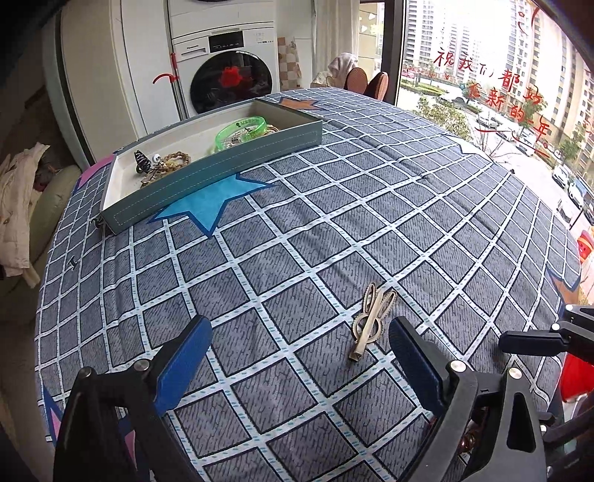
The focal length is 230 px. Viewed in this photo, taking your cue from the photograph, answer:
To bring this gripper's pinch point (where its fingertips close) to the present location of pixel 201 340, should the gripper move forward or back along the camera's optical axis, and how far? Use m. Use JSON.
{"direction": "back", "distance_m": 0.033}

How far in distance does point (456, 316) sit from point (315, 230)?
130 mm

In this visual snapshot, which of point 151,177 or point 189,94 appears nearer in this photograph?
point 151,177

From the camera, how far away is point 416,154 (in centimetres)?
27.8

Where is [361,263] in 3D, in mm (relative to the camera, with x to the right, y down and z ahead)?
(45, 7, 164)

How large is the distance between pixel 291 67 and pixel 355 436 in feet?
5.49

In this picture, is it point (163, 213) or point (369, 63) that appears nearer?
point (163, 213)

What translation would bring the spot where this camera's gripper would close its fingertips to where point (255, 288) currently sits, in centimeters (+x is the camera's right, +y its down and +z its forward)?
(-3.0, -1.1, 2.3)

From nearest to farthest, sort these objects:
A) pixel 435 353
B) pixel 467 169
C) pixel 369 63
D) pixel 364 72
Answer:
pixel 435 353 < pixel 467 169 < pixel 364 72 < pixel 369 63

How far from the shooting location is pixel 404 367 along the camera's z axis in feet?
0.29

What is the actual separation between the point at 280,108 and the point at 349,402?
39.7cm

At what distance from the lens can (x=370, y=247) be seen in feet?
0.57

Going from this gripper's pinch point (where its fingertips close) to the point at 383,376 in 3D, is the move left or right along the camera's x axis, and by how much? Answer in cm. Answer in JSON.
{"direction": "right", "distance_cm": 4.9}

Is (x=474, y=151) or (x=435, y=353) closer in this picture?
(x=435, y=353)

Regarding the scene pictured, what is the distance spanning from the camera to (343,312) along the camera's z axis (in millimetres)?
141

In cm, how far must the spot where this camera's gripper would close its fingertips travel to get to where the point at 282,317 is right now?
1.6

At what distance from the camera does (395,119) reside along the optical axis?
381 millimetres

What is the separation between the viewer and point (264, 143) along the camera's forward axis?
0.790 feet

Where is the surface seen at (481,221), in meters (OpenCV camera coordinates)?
(0.199, -0.035, 0.191)

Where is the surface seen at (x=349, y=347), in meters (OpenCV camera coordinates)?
(0.030, 0.056, 0.127)

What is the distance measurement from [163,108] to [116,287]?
1327 millimetres

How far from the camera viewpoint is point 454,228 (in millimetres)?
187

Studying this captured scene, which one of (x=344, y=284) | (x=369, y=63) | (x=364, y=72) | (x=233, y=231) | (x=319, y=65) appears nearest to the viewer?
(x=344, y=284)

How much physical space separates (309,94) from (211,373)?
24.76 inches

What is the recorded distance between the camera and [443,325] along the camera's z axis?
0.13m

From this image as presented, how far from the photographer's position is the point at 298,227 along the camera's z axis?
0.618 ft

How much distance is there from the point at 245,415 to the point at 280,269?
10.1cm
